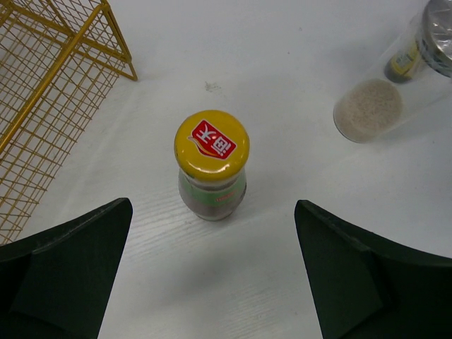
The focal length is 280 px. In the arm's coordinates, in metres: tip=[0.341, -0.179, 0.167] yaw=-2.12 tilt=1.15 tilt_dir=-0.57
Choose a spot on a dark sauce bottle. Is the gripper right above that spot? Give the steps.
Dark sauce bottle: at (212, 164)
Where the gripper would land: (212, 205)
Gap right in the picture ≈ -0.001 m
Gap up in the picture ≈ 0.012 m
Picture right, in the arm's axes = (cos(yaw), sin(yaw)) = (cos(-2.12), sin(-2.12)) = (-0.522, -0.853)
Picture up, in the arm's axes = (-sin(yaw), cos(yaw)) = (0.853, -0.522)
Move = gap right × picture right + gap up × picture up = -0.001 × (-0.522, -0.853) + 0.012 × (0.853, -0.522) = (0.011, -0.005) m
New position = tip + move = (0.341, -0.179) + (0.011, -0.005) = (0.352, -0.184) m
Length of the move = √(0.011² + (-0.005)²) = 0.012 m
Lined up (within 0.02 m)? 0.012 < 0.02, so yes
